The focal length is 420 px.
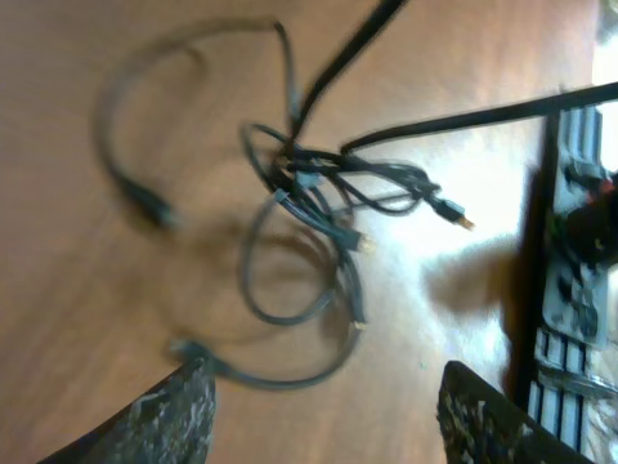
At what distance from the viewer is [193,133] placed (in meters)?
0.363

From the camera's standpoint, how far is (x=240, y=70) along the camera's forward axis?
1.302 ft

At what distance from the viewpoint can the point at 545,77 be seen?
504 mm

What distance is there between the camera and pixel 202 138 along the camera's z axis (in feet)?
1.193

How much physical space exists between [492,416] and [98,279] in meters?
0.299

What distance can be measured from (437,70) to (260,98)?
0.686 feet

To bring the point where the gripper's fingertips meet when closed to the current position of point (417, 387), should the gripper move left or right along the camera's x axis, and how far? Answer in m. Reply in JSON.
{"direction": "right", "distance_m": 0.083}

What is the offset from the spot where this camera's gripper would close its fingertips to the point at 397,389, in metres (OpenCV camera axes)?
(0.065, 0.091, 0.232)

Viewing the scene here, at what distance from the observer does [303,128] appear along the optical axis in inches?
15.18

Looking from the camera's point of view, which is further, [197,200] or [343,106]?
[343,106]

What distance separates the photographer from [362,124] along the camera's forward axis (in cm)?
40.8

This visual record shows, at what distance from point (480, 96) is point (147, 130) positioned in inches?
13.93

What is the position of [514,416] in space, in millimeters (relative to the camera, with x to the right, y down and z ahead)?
(34, 30, 66)

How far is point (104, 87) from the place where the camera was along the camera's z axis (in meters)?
0.360

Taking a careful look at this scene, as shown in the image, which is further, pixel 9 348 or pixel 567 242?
pixel 567 242

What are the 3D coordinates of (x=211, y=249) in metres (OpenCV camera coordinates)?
(-0.075, 0.014, 0.332)

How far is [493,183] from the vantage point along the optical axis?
42.4cm

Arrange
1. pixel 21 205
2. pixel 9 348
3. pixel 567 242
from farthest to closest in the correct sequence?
pixel 567 242 > pixel 21 205 > pixel 9 348

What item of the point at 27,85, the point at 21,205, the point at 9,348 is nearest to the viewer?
the point at 9,348

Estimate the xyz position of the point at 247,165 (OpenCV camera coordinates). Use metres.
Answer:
(-0.052, -0.057, 0.364)

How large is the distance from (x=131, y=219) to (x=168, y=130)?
8.4 cm

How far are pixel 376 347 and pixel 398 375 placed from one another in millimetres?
28

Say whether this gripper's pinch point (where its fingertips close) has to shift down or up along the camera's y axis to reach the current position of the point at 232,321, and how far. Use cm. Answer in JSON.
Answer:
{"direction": "down", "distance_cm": 3.3}

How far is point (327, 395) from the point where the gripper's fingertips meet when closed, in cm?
23.6

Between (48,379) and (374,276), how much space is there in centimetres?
24.4

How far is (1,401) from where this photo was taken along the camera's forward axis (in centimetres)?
26.9

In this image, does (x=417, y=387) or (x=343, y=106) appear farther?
(x=343, y=106)
